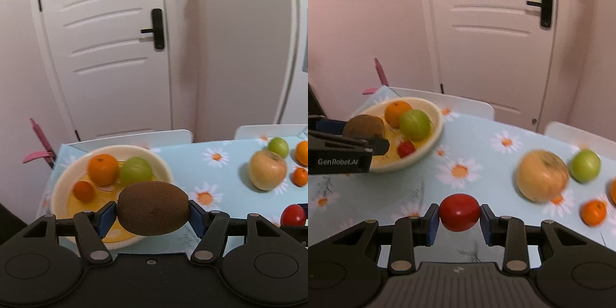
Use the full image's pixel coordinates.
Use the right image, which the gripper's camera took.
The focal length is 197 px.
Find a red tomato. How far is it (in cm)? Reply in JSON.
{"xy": [459, 212], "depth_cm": 12.7}
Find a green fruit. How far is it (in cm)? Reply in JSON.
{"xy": [585, 165], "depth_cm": 24.7}
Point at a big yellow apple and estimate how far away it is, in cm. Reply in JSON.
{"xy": [541, 175], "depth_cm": 21.8}
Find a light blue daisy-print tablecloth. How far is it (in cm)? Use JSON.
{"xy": [476, 147], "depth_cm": 33.4}
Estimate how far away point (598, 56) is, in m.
0.533
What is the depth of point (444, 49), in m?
1.171
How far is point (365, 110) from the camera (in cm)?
38.4
